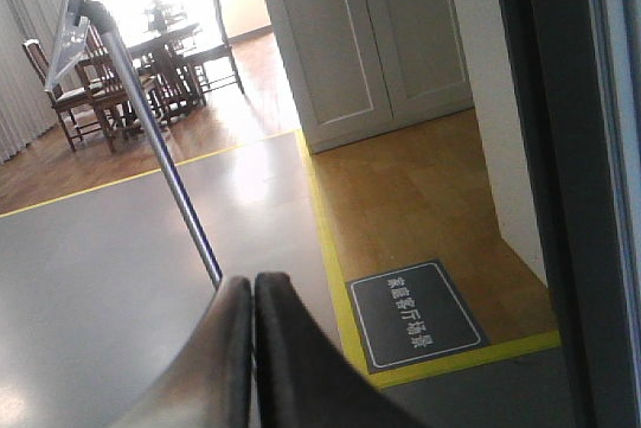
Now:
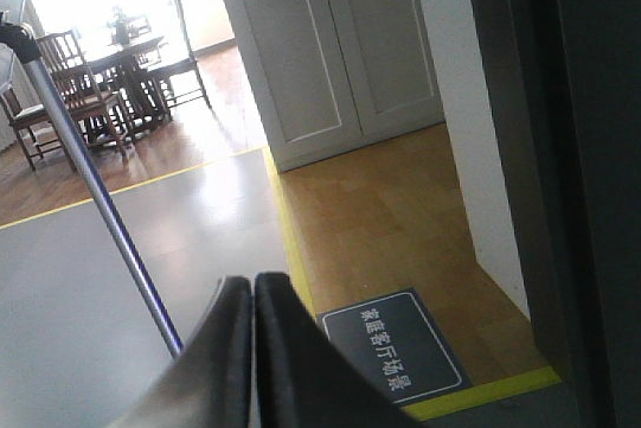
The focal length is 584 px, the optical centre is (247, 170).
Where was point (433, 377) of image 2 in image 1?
[453, 337]
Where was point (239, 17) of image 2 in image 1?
[276, 3]
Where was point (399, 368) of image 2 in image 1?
[422, 328]
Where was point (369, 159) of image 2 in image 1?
[398, 142]
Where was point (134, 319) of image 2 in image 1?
[173, 285]
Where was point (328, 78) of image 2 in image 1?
[361, 63]
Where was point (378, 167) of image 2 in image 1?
[408, 150]
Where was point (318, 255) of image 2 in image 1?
[347, 229]
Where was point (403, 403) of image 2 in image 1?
[425, 358]
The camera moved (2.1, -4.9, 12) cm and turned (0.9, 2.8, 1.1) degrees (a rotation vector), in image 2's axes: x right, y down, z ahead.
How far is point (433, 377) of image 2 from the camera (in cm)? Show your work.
Match in image 1: (453, 337)
Lens distortion: small
With the camera's turn undone = (453, 337) rotated by (-0.9, -2.8, -1.1) degrees = (425, 341)
Shift in y = 341 - 377 = -36 px
Pixels from centre = 341 - 170 = 171 px
Depth = (focal length · move down - pixels from centre · move ahead) / shift = (584 · (-4.9) - 171 · 12) / (-36) = (-2861.6 - 2052) / (-36) = -4913.6 / (-36) = 136.5 cm
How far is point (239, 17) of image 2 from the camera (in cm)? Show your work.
Match in image 1: (276, 3)
Lens distortion: small
With the camera's turn undone = (276, 3) rotated by (-0.9, -2.8, -1.1) degrees = (244, 13)
Shift in x = 244 - 239 = 5 px, too small to triangulate
Depth by eye ≈ 268.6 cm
